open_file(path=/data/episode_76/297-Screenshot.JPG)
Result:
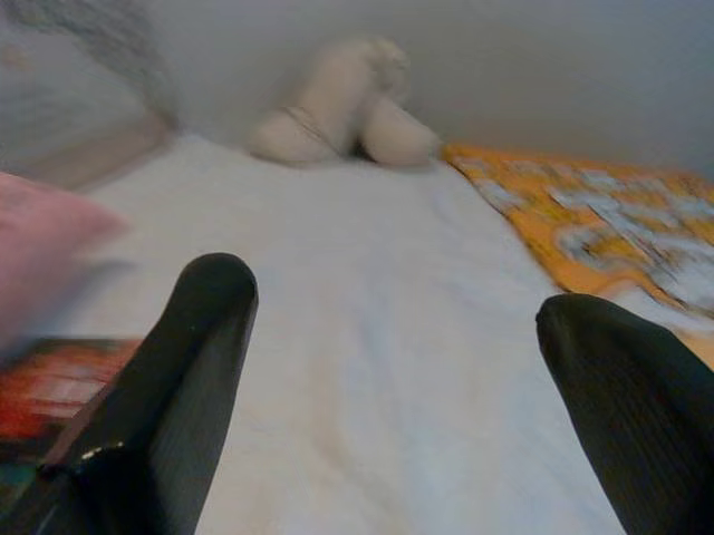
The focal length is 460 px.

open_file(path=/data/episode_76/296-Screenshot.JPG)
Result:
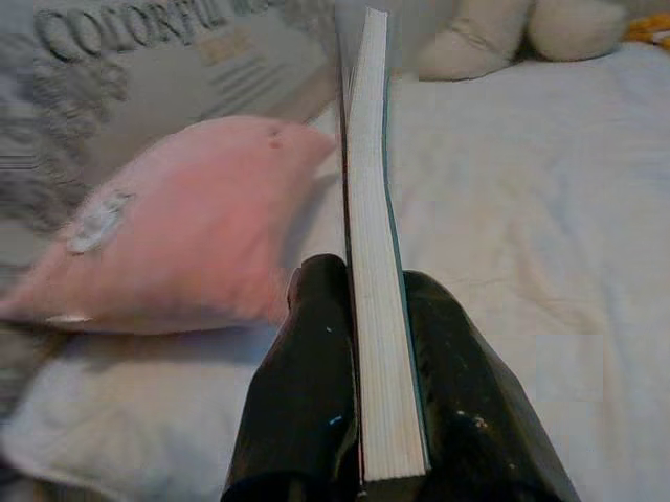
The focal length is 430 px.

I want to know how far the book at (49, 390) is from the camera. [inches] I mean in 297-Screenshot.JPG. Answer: 13.8
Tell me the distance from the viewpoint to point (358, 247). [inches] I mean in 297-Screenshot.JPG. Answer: 26.3
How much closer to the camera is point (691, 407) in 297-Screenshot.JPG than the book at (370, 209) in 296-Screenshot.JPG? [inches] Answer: 0.8
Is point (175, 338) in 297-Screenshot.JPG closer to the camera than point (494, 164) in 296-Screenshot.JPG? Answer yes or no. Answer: Yes
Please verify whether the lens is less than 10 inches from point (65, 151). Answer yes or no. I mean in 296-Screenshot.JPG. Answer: No
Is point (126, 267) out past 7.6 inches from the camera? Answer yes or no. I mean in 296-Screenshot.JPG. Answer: Yes
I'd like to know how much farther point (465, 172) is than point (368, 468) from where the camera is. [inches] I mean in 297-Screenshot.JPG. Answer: 30.9
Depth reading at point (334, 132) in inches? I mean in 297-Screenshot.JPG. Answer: 42.5
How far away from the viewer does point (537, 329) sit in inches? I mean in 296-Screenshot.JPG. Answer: 14.0
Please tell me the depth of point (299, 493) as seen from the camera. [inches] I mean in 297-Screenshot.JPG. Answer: 11.7
